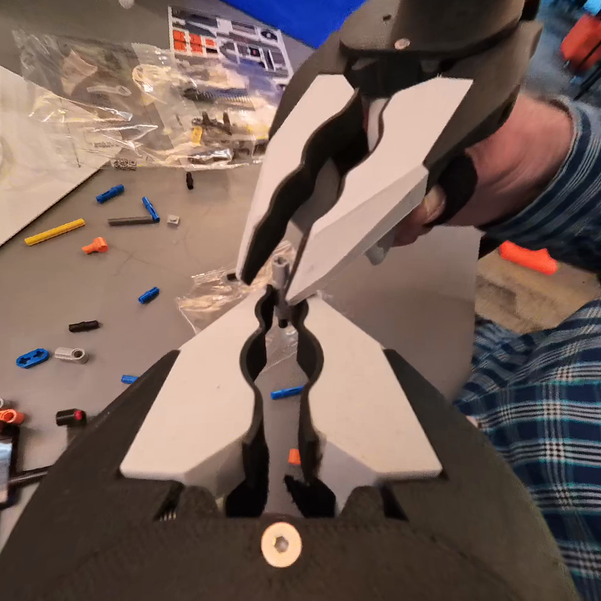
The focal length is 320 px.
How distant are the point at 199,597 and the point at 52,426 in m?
0.179

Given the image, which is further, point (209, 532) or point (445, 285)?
point (445, 285)

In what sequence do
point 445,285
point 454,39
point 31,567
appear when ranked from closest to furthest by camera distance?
point 31,567 < point 454,39 < point 445,285

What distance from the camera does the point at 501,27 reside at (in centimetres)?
12.7

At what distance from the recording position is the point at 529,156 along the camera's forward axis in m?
0.181

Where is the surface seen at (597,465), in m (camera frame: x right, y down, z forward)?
(0.138, 0.078, 0.154)

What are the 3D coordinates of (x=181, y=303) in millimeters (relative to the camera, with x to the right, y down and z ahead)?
(-84, 3, 224)

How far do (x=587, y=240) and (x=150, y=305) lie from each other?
11.74 inches

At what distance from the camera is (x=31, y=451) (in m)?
0.158

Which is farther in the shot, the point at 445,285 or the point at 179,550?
the point at 445,285

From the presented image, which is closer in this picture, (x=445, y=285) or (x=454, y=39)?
(x=454, y=39)

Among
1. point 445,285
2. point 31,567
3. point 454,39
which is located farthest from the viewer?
point 445,285

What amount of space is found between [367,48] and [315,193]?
0.061m

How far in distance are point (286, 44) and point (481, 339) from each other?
462mm

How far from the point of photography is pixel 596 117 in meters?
0.192

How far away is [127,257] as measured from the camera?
234mm

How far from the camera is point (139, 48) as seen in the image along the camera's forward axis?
35.2cm

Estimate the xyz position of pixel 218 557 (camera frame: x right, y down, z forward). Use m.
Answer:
(-0.012, 0.038, 0.045)

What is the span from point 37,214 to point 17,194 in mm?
23

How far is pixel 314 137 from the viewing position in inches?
5.36

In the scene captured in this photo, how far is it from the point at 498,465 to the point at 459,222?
0.609ft

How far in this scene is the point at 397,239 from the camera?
198 mm

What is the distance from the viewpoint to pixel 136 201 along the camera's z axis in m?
0.262
